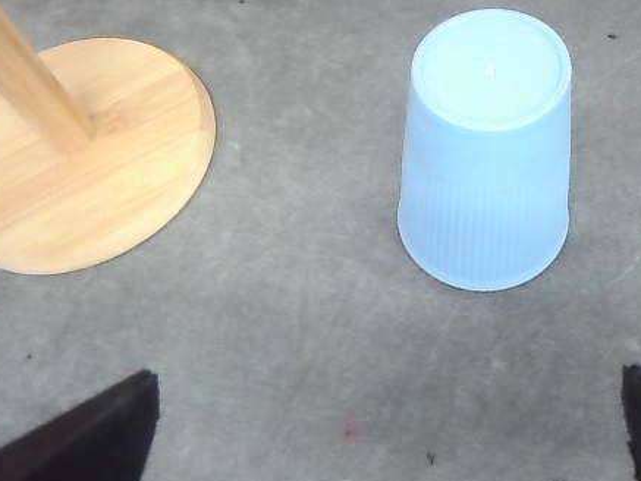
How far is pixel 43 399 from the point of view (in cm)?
32.1

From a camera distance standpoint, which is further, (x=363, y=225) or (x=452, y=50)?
(x=363, y=225)

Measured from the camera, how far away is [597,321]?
0.291 meters

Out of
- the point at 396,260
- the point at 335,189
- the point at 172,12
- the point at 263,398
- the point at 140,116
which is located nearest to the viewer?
the point at 263,398

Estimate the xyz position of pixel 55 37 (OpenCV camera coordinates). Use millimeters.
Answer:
(-164, -127, 434)

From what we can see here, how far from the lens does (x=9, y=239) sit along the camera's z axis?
0.357 m

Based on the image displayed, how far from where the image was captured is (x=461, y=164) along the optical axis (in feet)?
0.778

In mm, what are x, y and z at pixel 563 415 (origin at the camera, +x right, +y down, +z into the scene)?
(103, 75, 275)

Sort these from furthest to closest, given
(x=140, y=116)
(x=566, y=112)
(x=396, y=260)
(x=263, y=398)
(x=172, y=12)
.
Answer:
(x=172, y=12) → (x=140, y=116) → (x=396, y=260) → (x=263, y=398) → (x=566, y=112)

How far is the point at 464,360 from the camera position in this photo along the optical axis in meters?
0.294

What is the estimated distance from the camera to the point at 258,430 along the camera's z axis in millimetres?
296

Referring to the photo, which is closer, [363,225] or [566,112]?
[566,112]

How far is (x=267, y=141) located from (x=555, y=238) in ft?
0.538

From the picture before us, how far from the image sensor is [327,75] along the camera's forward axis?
384mm

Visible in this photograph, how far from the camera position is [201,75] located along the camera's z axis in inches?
15.76

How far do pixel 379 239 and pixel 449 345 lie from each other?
6.5cm

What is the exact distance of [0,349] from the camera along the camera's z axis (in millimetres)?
337

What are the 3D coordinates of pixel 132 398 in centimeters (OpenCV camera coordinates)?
(-3.0, 2.5, 11.2)

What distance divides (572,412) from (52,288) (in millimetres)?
255

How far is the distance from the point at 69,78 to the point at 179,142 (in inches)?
3.33

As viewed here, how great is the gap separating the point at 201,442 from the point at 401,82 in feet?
0.708

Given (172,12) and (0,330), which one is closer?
(0,330)
